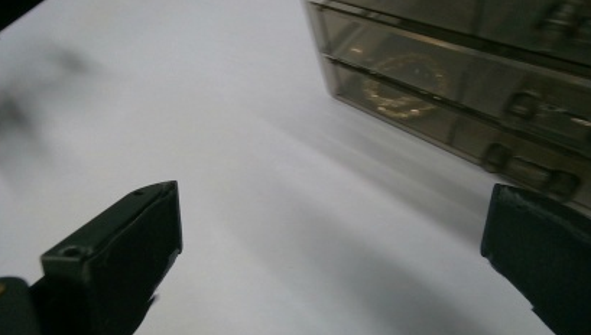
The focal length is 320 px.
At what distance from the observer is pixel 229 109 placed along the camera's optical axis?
231 millimetres

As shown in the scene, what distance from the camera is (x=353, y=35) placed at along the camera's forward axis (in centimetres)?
14.6

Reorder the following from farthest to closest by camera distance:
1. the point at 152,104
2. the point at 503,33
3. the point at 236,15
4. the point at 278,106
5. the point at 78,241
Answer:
1. the point at 236,15
2. the point at 152,104
3. the point at 278,106
4. the point at 503,33
5. the point at 78,241

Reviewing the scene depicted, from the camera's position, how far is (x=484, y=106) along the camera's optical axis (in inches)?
4.87

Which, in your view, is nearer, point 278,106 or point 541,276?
point 541,276

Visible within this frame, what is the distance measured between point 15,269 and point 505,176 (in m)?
0.307

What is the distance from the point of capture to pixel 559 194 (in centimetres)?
12.9

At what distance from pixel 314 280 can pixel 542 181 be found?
110 millimetres

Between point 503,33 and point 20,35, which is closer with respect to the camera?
point 503,33

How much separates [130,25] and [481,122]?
0.363m

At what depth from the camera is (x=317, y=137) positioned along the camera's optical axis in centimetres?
19.3

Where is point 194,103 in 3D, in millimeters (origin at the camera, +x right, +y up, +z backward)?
(-79, 50, -246)

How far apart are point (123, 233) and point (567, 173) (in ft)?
0.505

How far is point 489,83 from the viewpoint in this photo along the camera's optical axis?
11.4 centimetres

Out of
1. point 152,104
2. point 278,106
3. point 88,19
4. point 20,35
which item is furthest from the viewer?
point 20,35

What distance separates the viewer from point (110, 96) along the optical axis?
0.288 meters

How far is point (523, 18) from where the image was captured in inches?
3.55

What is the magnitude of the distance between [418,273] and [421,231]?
0.020m

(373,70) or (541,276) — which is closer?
(541,276)

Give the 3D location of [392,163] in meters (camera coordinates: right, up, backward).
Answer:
(0.052, 0.002, -0.170)

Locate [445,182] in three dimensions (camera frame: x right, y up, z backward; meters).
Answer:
(0.075, -0.008, -0.156)

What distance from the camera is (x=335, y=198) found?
17.0cm

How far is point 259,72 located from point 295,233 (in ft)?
0.434
